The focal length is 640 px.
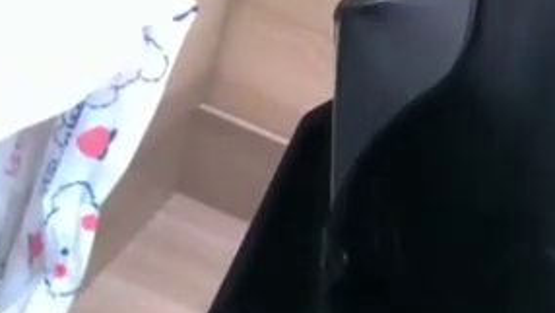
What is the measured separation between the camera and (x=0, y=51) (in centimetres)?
32.6

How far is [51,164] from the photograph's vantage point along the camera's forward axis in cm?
50.0

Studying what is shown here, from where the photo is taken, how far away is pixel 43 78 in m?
0.332

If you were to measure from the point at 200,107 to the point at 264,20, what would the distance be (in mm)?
143

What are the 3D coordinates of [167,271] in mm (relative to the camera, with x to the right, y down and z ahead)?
(-126, 137, 792)

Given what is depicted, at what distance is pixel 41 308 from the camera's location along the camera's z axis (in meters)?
0.503

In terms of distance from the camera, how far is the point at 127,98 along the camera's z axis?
0.477m

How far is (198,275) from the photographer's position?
2.627 feet

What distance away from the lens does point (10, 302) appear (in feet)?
1.654

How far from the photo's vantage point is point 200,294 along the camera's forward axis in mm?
772

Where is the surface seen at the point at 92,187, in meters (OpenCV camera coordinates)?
(-0.141, 0.024, 0.528)

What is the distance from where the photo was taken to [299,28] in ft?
2.581

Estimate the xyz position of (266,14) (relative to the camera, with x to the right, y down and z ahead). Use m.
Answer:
(-0.010, -0.175, 0.792)
